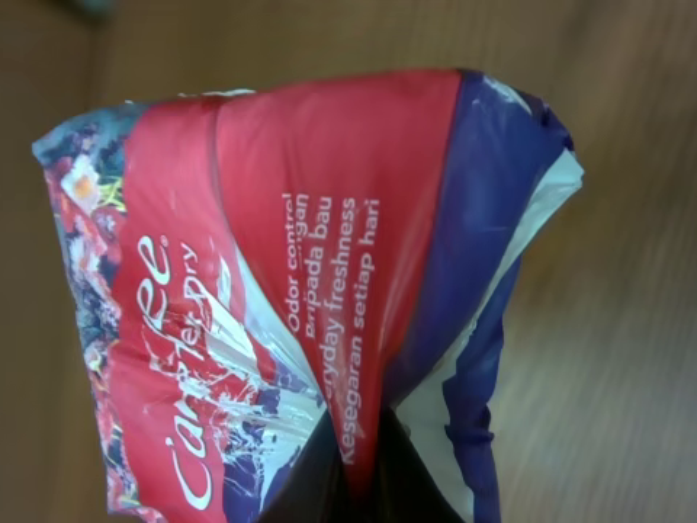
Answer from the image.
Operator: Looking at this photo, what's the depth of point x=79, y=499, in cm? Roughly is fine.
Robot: 44
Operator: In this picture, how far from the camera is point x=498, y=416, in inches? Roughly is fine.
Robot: 11
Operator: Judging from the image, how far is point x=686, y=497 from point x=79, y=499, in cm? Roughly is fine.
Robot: 48
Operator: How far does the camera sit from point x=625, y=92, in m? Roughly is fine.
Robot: 0.26
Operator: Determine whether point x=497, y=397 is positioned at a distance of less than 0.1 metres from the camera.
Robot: no
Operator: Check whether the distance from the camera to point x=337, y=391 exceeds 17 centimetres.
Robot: no
